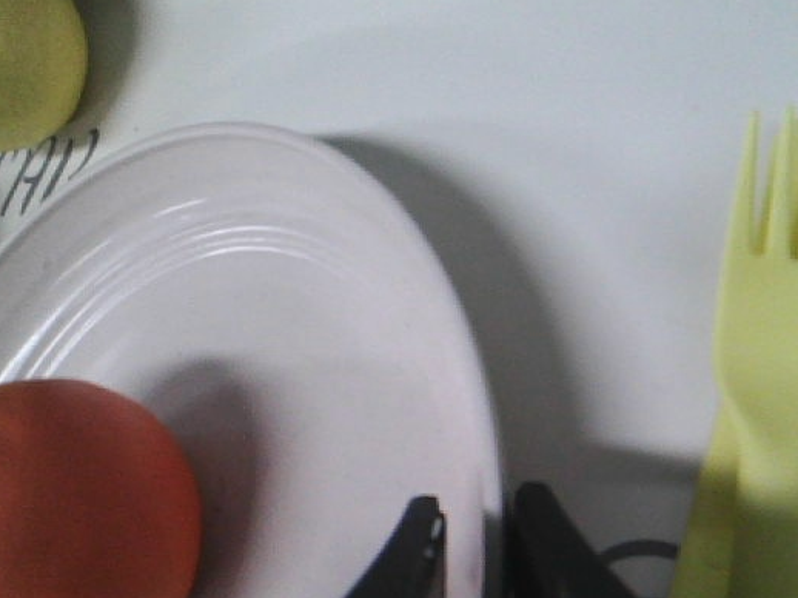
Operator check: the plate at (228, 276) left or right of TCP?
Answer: left
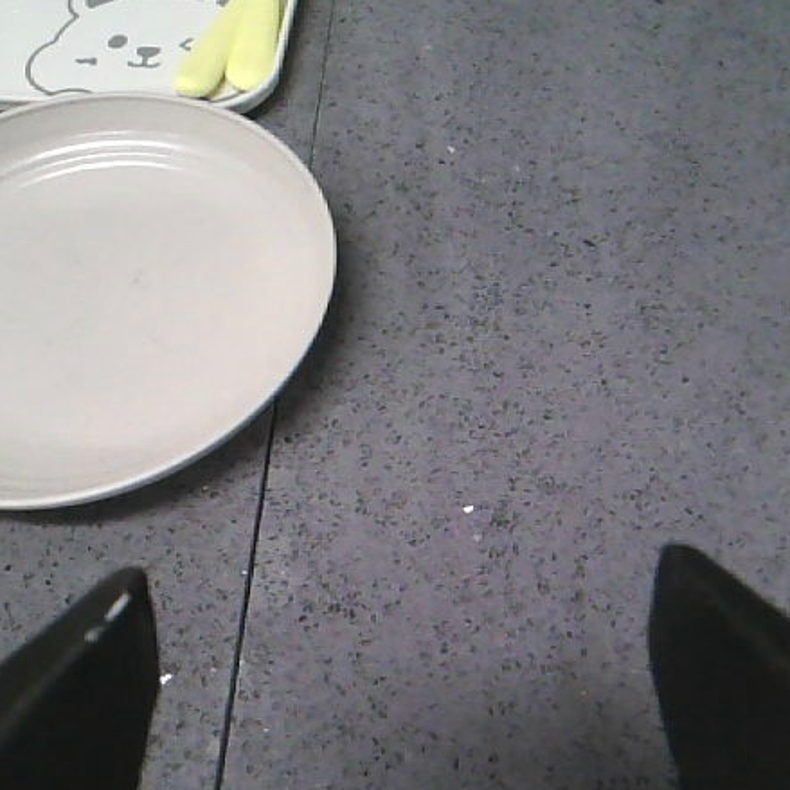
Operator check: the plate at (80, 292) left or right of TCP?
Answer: left
